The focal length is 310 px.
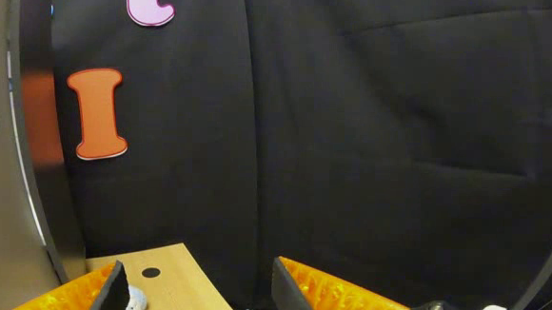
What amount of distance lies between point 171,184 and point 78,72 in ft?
1.457

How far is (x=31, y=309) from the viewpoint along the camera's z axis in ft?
0.227

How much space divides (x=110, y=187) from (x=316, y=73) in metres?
0.651

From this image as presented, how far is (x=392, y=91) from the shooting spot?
0.613m

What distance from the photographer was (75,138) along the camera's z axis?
0.656m

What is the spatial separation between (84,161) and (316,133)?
619mm

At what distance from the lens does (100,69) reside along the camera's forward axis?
0.658 m

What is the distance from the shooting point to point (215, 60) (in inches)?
32.85

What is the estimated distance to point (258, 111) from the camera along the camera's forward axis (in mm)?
941

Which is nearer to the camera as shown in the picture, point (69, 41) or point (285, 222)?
point (69, 41)

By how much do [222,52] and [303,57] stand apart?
245mm

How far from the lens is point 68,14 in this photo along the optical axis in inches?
22.49

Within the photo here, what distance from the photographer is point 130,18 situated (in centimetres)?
67.7

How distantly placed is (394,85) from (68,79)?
781mm

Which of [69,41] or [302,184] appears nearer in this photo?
[69,41]

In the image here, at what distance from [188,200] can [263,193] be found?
0.241 m

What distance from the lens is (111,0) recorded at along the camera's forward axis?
0.633 meters

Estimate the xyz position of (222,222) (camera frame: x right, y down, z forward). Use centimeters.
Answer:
(-16.3, 25.0, 94.7)

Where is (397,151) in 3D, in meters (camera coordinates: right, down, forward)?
(0.268, -0.002, 0.632)

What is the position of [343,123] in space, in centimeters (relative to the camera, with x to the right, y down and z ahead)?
(16.6, -8.3, 72.8)
